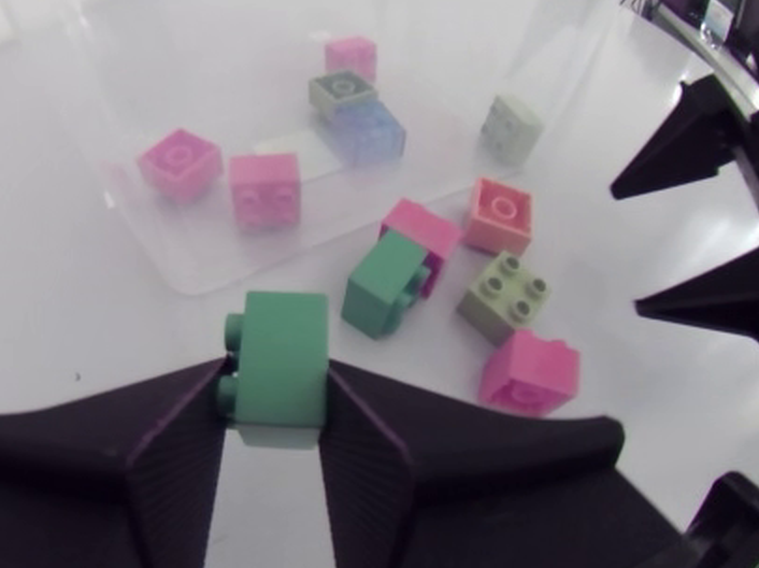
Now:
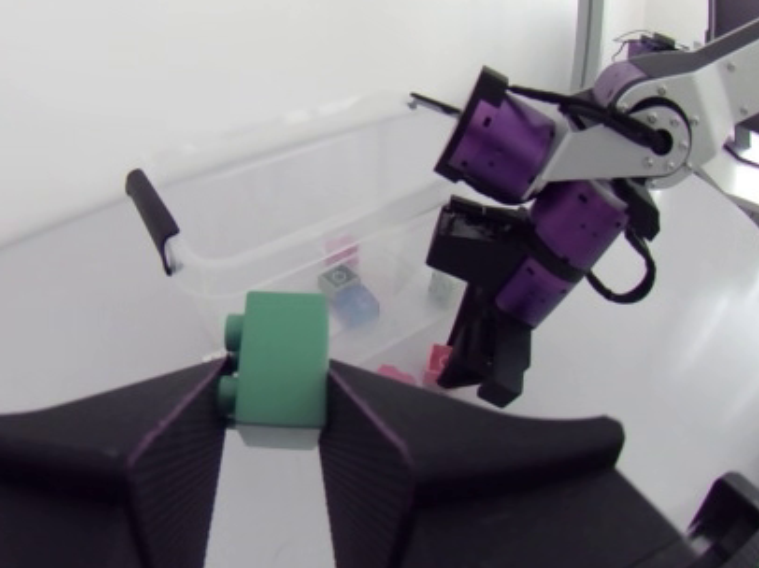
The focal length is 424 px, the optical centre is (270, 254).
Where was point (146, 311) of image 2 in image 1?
[42, 138]
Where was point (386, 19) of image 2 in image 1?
out of view
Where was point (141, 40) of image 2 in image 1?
out of view
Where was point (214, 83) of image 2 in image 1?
out of view
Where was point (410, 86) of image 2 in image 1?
out of view
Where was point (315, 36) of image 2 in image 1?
out of view
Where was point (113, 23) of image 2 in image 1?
out of view
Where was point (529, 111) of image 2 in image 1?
out of view
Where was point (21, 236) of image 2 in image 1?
out of view
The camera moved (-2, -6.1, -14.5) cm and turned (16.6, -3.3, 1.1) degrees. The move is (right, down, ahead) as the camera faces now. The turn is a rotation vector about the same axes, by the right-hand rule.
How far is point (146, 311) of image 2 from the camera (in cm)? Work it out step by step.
Same point in image 1: (42, 138)
Lens distortion: too large to triangulate
Depth by eye ≈ 44.3 cm
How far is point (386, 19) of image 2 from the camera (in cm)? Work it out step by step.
Same point in image 1: out of view, so can't triangulate
Depth by eye ≈ 70.2 cm
